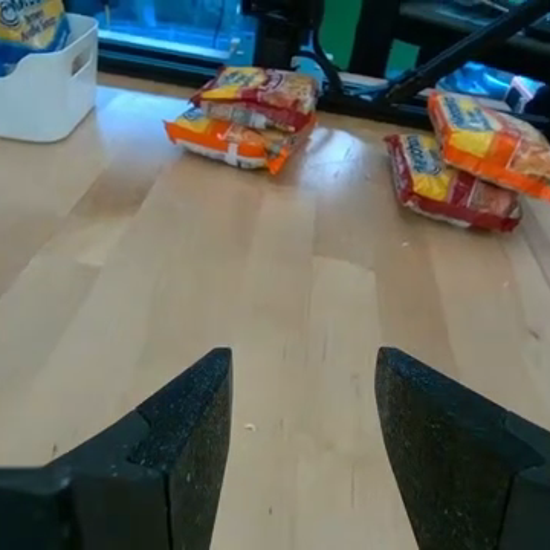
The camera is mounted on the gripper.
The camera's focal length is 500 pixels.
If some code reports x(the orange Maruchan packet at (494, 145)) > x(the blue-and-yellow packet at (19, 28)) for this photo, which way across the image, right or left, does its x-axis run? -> Right.
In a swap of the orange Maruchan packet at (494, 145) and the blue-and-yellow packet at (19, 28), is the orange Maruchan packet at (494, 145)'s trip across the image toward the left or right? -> Left.
